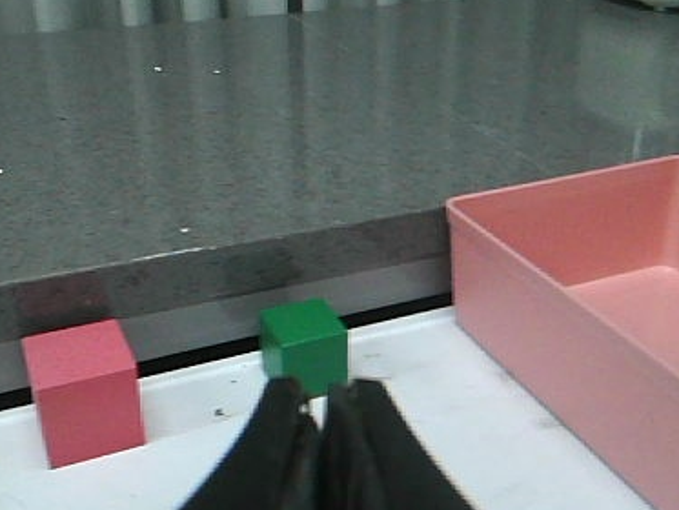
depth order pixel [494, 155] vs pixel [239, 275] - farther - pixel [494, 155]
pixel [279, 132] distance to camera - 0.816 m
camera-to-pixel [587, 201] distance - 0.712 m
